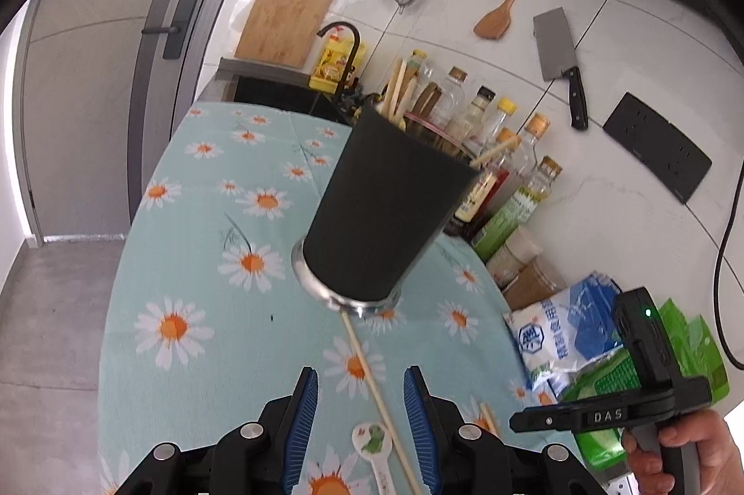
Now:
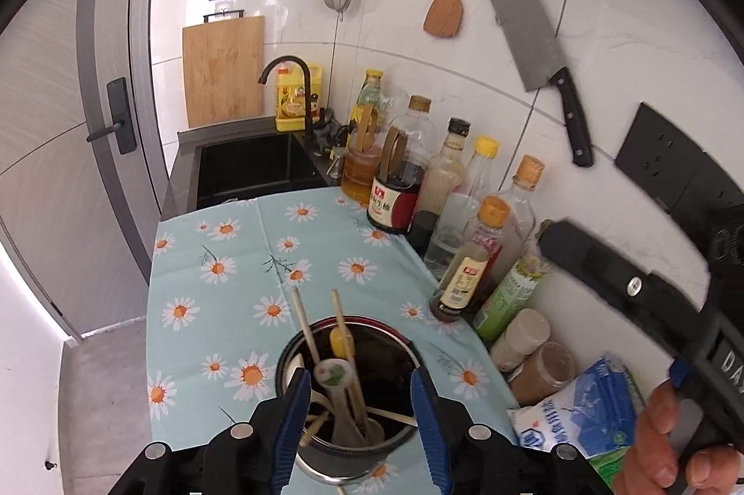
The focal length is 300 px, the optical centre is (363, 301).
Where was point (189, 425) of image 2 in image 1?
[184, 219]
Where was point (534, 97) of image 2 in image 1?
[549, 85]
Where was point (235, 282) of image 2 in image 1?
[264, 148]
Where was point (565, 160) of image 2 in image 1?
[565, 125]
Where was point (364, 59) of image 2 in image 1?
[409, 47]
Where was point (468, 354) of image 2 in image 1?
[467, 260]
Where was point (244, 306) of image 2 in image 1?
[270, 161]
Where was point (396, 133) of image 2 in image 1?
[434, 87]
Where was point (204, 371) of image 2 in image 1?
[218, 187]
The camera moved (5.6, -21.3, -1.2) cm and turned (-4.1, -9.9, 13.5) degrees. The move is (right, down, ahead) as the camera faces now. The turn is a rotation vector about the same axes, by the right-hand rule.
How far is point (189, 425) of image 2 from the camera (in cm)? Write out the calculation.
Match in image 1: (184, 219)
Lens distortion: too large to triangulate
Depth by eye ≈ 29.6 cm
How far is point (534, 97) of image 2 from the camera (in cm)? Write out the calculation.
Match in image 1: (549, 85)
Lens distortion: too large to triangulate
Depth by eye ≈ 27.9 cm
